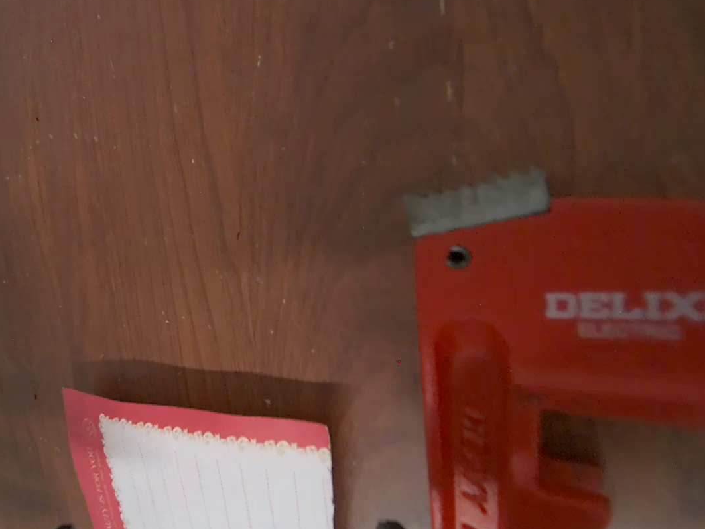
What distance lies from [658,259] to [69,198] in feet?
0.631

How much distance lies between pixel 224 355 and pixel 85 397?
0.074 meters

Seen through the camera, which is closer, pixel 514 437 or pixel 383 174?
pixel 514 437

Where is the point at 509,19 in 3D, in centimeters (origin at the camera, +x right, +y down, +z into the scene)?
(3.2, -5.1, 11.8)

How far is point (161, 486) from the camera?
0.158m

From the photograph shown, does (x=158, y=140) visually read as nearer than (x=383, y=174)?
No

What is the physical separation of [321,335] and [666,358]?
7.6 centimetres

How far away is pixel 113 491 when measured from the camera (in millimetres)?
166

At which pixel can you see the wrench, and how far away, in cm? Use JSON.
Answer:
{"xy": [615, 333], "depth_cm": 9.5}

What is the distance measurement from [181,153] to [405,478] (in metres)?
0.122

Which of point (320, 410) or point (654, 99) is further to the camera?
point (320, 410)

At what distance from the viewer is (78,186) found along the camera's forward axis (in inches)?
6.77

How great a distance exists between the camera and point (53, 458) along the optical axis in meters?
0.191

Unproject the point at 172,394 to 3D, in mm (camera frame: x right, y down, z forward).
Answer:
(-70, 47, 160)

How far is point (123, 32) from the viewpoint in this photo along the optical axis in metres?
0.158

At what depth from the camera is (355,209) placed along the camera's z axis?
132 mm

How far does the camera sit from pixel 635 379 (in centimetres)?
9.5

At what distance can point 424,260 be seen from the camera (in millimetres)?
106
